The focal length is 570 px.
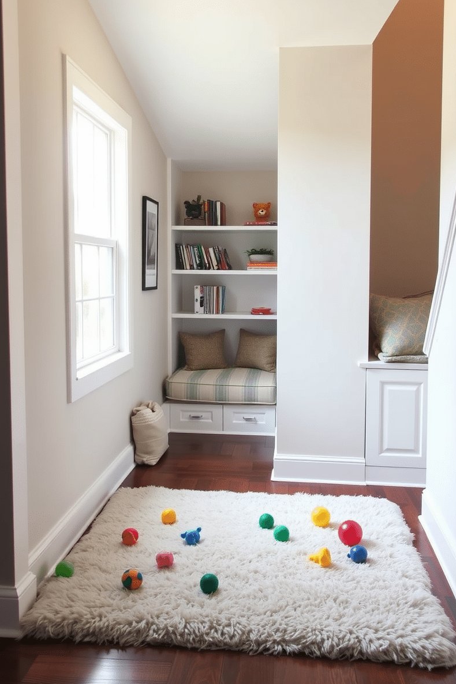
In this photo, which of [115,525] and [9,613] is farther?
[115,525]

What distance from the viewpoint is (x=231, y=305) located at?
4726 mm

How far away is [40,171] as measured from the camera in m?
2.12

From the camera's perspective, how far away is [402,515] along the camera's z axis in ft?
8.94

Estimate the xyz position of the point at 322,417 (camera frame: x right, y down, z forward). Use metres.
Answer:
(0.53, 0.42, 3.23)

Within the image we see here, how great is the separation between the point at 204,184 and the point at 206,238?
446mm

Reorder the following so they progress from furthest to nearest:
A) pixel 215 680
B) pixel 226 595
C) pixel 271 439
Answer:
pixel 271 439
pixel 226 595
pixel 215 680

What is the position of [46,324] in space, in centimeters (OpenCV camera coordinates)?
(-70, -7, 222)

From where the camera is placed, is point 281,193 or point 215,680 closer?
point 215,680

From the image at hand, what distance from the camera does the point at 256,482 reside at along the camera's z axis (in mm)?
3224

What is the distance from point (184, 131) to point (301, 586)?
3.02 metres

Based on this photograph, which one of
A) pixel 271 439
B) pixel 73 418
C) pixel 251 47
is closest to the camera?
pixel 73 418

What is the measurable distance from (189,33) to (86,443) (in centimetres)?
214

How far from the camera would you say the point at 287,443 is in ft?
10.8

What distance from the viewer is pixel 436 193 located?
4.04 meters

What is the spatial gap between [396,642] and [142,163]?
9.60 ft

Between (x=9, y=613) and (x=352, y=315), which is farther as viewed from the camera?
(x=352, y=315)

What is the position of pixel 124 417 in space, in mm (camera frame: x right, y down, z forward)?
(-599, 432, 3357)

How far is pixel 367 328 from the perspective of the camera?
318cm

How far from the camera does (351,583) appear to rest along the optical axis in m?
2.12

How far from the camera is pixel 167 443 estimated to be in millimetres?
3793

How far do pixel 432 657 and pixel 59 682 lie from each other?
1100mm

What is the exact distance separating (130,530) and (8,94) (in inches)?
68.4
